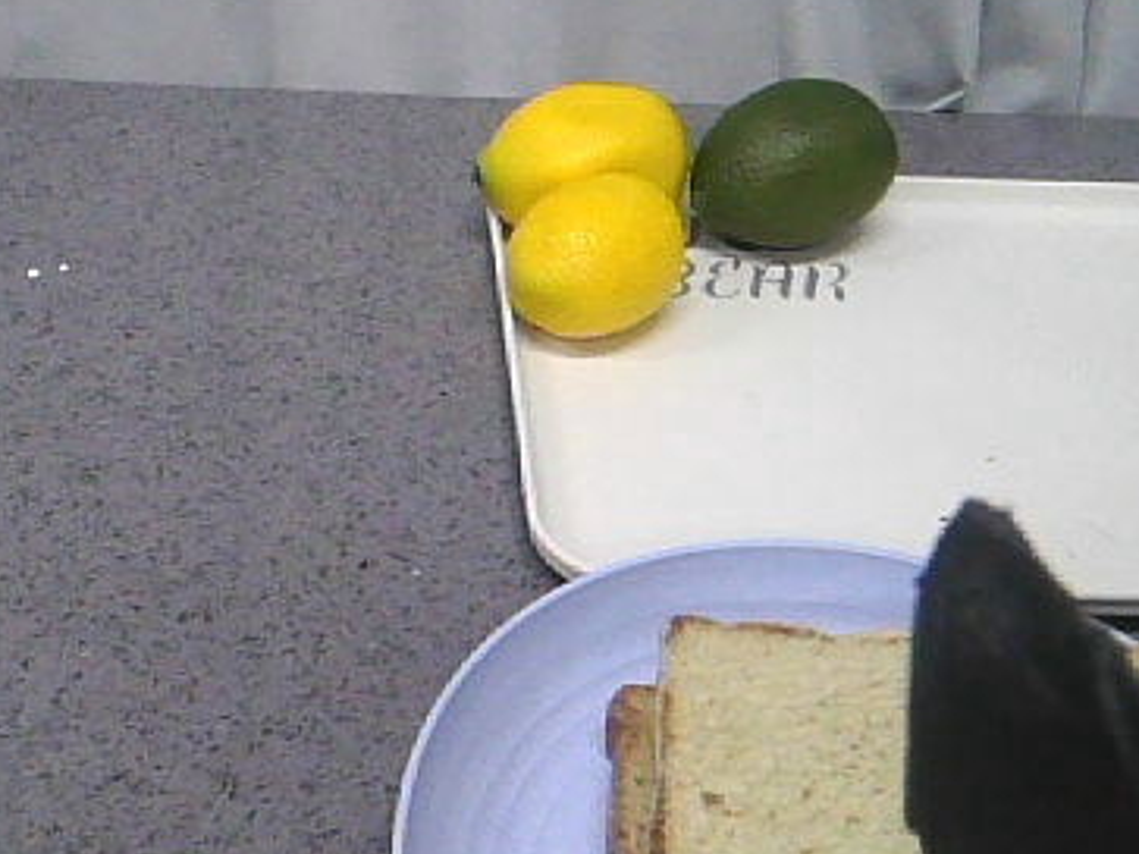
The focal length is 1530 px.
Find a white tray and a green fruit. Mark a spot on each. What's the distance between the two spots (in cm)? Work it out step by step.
White tray: at (977, 378), depth ≈ 56.6 cm
Green fruit: at (795, 161), depth ≈ 59.5 cm
Gap in the image plane ≈ 10.2 cm
Depth gap = 59.5 - 56.6 = 2.9 cm
Total distance = √(gap in the image plane² + depth gap²) = √(10.2² + 2.9²) = 10.6 cm
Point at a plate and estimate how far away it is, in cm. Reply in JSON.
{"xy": [506, 821], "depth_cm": 37.6}
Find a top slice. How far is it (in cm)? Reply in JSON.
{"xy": [804, 849], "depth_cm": 34.9}
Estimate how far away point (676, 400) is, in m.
0.54
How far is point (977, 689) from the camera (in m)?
0.09
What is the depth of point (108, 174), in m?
0.67
